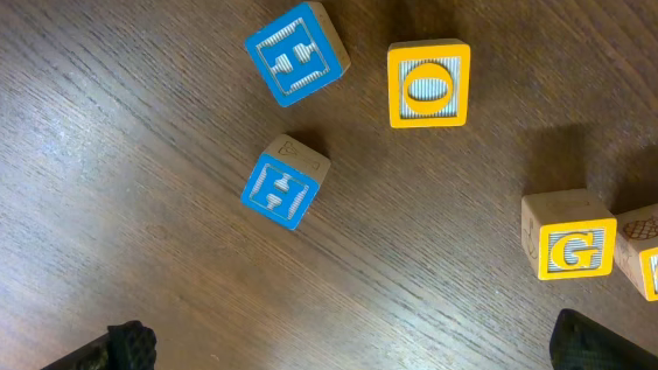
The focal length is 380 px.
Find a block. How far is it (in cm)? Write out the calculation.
Pixel: (567, 218)
Edges: (566, 190), (572, 277)
Size in pixels = √((572 − 566)² + (277 − 190)²) = 87 px
Physical size ≈ 4.1 cm
Depth = focal length × physical size / size in pixels = 380 × 4.1 / 87 = 17.9 cm
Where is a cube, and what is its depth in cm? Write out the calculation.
Pixel: (427, 63)
Edges: (428, 40), (431, 127)
Size in pixels = √((431 − 428)² + (127 − 40)²) = 87 px
Physical size ≈ 3.2 cm
Depth = focal length × physical size / size in pixels = 380 × 3.2 / 87 = 14.0 cm
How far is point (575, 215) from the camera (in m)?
0.166
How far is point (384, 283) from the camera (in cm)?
22.8
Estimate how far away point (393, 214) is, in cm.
20.6
